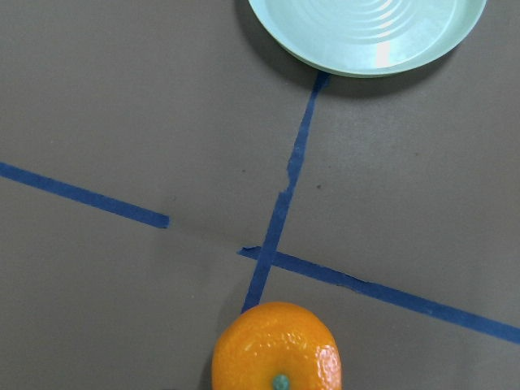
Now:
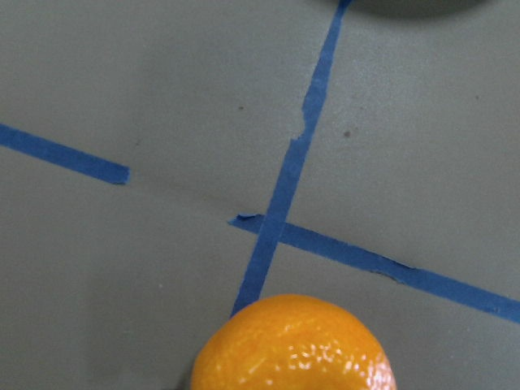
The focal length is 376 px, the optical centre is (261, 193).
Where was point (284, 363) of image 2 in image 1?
[265, 344]
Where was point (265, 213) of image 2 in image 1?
[262, 245]
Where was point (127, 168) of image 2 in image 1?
[167, 217]
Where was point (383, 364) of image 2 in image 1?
[328, 345]
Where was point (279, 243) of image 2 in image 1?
[272, 266]
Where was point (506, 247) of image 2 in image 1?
[437, 265]
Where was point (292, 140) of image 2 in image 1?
[280, 193]
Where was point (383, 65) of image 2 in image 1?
[346, 134]
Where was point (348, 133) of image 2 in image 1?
[319, 186]
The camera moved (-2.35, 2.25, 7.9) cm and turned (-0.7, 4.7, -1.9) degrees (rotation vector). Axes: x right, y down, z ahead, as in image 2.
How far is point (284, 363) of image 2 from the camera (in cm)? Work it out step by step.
Same point in image 1: (265, 344)
Lens distortion: small
Without the rotation = (265, 344) rotated by (0.7, -4.7, 1.9) degrees = (229, 339)
Parallax in x = 229 - 284 = -55 px
Pixels from centre = 229 - 261 = -32 px
Depth = (focal length × move right - pixels from centre × move ahead) / parallax = (376 × (-2.35) - (-32) × 7.9) / (-55) = (-883.6 - (-252.8)) / (-55) = -630.8 / (-55) = 11.5 cm
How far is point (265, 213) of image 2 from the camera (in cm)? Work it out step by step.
Same point in image 1: (262, 245)
Lens distortion: small
Without the rotation = (262, 245) rotated by (0.7, -4.7, 1.9) degrees = (229, 240)
Parallax in x = 229 - 265 = -36 px
Pixels from centre = 229 - 261 = -32 px
Depth = (focal length × move right - pixels from centre × move ahead) / parallax = (376 × (-2.35) - (-32) × 7.9) / (-36) = (-883.6 - (-252.8)) / (-36) = -630.8 / (-36) = 17.5 cm
